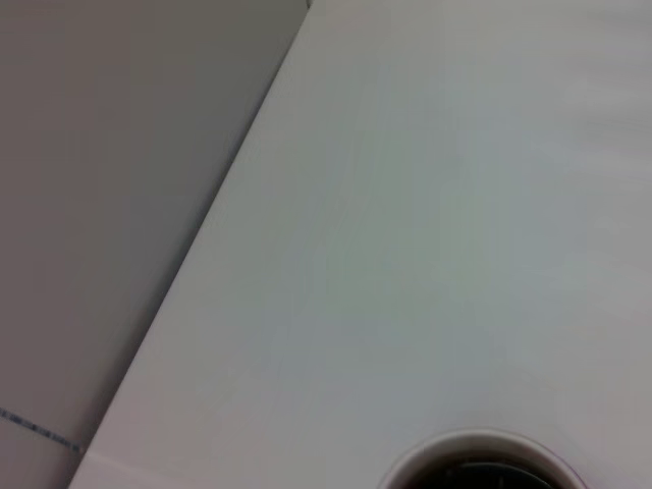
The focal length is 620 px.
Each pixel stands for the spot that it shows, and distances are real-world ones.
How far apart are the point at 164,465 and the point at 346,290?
0.14m

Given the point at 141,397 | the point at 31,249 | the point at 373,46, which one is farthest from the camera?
the point at 373,46

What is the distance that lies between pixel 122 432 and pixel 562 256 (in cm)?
27.4

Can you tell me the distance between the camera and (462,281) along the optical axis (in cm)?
36.2

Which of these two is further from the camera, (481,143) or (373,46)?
(373,46)

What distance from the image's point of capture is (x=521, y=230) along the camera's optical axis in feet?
1.21

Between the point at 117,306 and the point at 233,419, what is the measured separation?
102 mm

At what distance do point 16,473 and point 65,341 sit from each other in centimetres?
7.2

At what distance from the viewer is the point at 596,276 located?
343 mm

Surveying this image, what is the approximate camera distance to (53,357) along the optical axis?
344 mm

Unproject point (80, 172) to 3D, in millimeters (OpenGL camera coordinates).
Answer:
(-129, 41, -340)

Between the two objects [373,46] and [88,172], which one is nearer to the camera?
[88,172]

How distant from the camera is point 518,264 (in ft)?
1.18

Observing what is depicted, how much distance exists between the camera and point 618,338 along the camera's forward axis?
32.1cm

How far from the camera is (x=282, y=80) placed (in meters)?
0.50

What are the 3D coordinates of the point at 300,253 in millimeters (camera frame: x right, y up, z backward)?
(-13, -4, -406)

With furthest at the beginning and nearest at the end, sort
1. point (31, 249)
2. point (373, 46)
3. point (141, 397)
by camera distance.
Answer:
point (373, 46)
point (141, 397)
point (31, 249)

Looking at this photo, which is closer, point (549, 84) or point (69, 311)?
point (69, 311)

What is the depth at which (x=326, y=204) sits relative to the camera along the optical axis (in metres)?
0.42

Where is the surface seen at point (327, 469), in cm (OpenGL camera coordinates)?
(0.4, -11.6, -32.5)

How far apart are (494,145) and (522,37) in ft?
0.34

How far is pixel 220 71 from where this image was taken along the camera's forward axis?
443 mm

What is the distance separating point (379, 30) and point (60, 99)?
27.8cm
